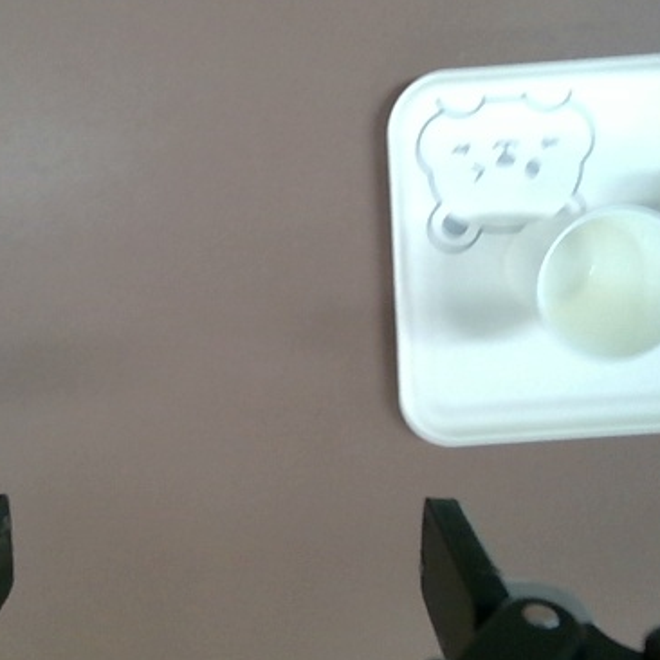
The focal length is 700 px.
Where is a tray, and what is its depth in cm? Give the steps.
Position in the image: (437, 374)
Edges: (604, 59), (628, 434)
Apparent size = √((628 - 604)² + (434 - 59)²) = 376 px
True size ≈ 22.5 cm
Depth = focal length · true size / apparent size = 700 · 22.5 / 376 = 41.9 cm
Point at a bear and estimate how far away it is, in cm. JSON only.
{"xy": [507, 168], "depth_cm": 40.8}
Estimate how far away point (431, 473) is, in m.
0.44
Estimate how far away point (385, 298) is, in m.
0.42
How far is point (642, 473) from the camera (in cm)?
43.6
